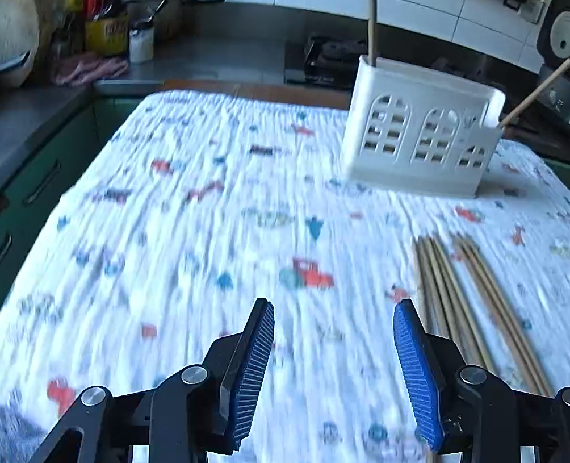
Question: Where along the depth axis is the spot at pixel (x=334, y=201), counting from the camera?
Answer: 38.2 centimetres

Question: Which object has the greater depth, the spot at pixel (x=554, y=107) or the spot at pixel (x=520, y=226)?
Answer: the spot at pixel (x=554, y=107)

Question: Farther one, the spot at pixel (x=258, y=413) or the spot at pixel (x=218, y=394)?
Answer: the spot at pixel (x=258, y=413)

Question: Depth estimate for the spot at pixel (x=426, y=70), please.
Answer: 36.8 centimetres

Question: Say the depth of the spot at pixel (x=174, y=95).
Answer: 56.1 centimetres

